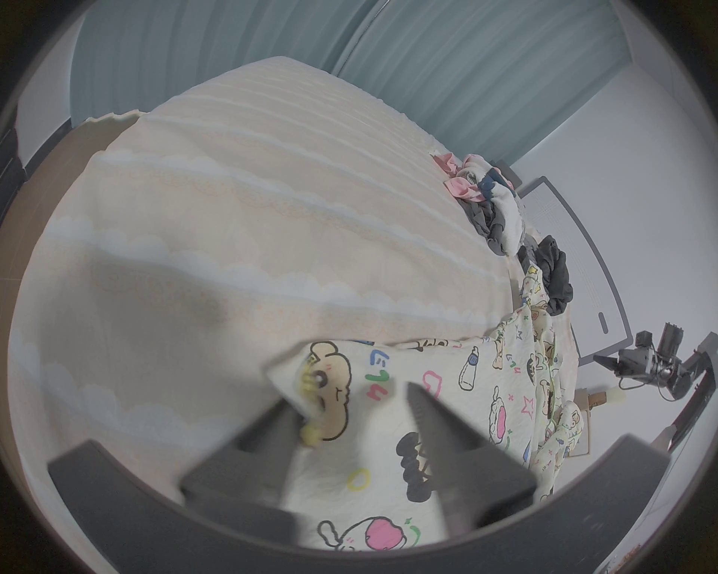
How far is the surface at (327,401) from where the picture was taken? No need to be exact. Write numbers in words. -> Eight centimetres.
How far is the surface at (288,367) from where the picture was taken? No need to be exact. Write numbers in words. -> Eight centimetres.
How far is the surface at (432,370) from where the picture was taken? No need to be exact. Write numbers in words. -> Twelve centimetres.
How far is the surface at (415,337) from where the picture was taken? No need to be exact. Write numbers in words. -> Thirteen centimetres.
